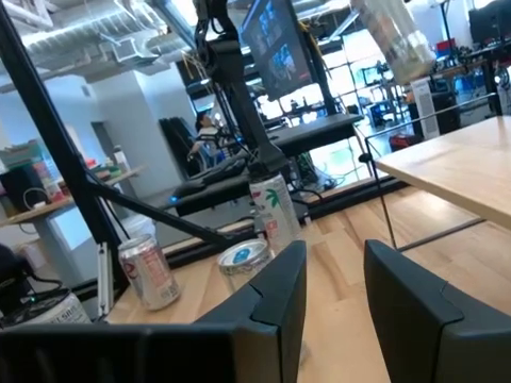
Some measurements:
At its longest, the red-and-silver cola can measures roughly 12.6 centimeters.
